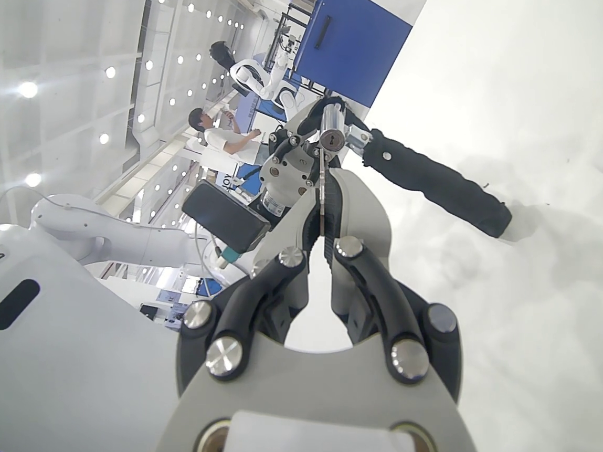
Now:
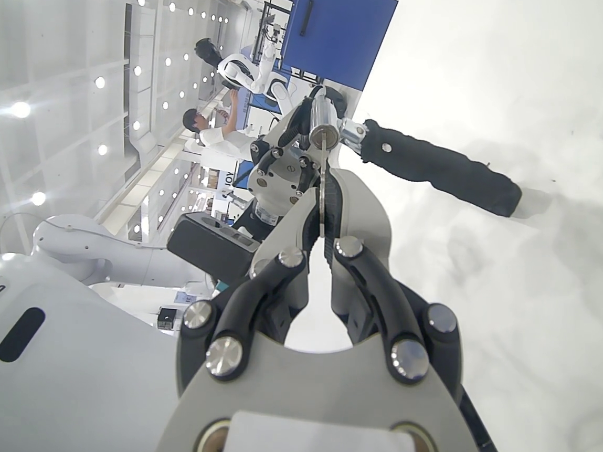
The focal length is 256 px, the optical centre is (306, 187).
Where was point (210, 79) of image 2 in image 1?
[219, 81]
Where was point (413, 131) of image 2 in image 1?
[414, 146]
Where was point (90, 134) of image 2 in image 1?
[94, 122]
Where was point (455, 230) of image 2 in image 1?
[449, 245]
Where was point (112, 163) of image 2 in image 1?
[112, 153]
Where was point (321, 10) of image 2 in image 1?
[337, 27]
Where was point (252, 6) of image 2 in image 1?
[269, 16]
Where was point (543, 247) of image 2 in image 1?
[533, 266]
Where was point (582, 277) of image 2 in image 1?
[567, 296]
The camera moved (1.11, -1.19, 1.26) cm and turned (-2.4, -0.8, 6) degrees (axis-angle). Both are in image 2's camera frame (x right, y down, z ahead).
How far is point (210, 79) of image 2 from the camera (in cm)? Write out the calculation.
Same point in image 1: (219, 81)
Lens distortion: small
Corrected for the turn = (219, 81) rotated by (2.4, 0.8, -6) degrees = (210, 78)
Parallax in y = 78 − 79 = -1 px, too small to triangulate
Depth by eye ≈ 654.2 cm
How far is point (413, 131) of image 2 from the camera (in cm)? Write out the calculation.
Same point in image 1: (414, 146)
Lens distortion: small
Corrected for the turn = (414, 146) rotated by (2.4, 0.8, -6) degrees = (414, 123)
Parallax in y = 123 − 131 = -8 px, too small to triangulate
Depth by eye ≈ 44.9 cm
